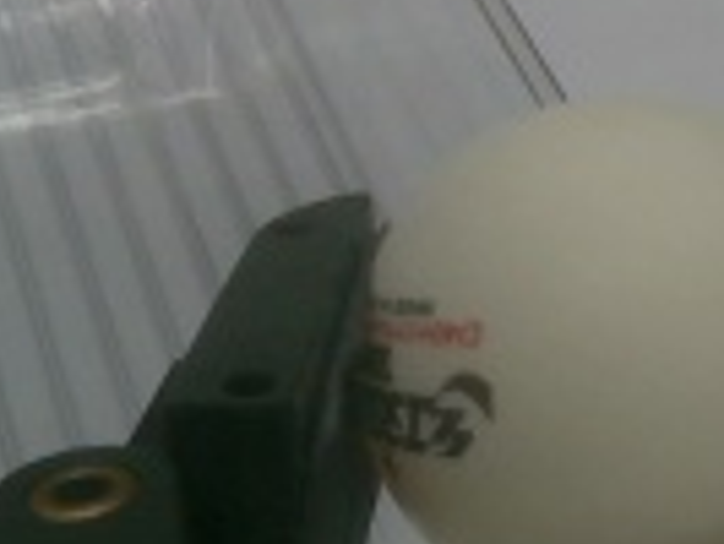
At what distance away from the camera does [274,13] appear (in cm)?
25.9

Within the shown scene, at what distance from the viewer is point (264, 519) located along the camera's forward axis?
0.079m

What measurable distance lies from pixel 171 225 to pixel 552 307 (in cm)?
16.6

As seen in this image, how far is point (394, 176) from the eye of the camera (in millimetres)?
240

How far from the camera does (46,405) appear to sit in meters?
0.207

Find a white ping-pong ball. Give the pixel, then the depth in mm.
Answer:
(628, 367), 68 mm

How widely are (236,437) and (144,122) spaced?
0.172 metres

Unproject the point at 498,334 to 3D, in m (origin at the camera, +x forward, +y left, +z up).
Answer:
(0.072, -0.008, -0.004)

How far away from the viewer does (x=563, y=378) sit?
70 millimetres

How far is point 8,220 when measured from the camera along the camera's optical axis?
226 mm

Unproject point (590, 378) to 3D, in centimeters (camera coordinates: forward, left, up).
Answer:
(6.9, -1.4, -0.6)

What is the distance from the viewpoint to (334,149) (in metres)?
0.241

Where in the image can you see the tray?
[13,84]

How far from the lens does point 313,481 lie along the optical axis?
0.080m
